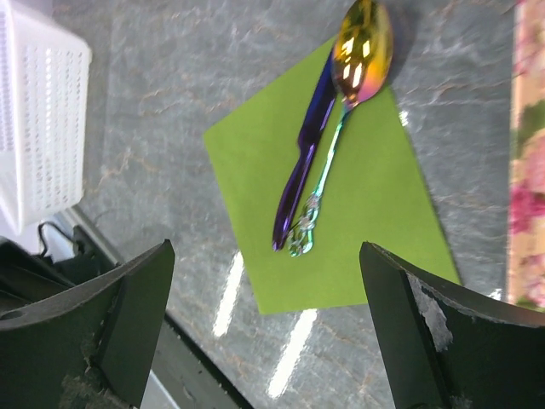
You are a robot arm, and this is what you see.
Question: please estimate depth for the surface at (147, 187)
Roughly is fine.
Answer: About 45cm.

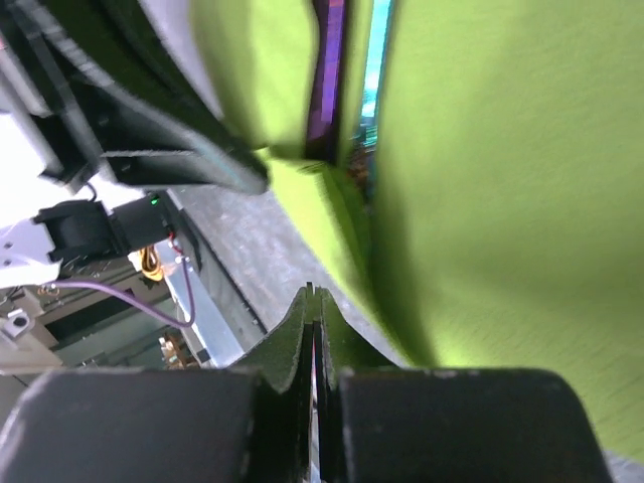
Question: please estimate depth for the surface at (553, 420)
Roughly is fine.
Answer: About 3cm.

